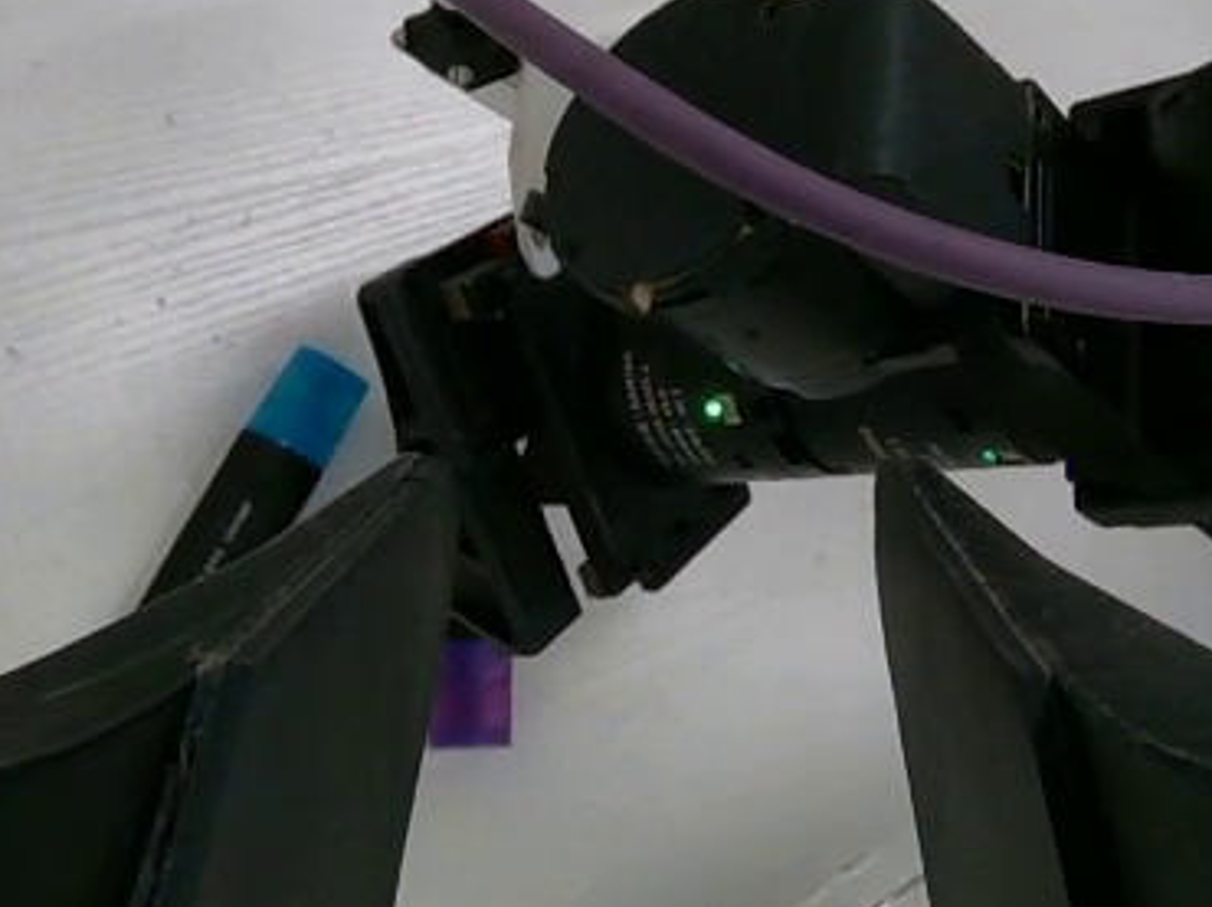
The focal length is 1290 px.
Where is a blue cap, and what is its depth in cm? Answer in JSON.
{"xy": [312, 404], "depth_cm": 38.9}
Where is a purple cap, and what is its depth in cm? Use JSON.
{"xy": [473, 708], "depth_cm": 38.3}
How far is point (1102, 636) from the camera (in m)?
0.090
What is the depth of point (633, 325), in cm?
29.0
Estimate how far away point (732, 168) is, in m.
0.188
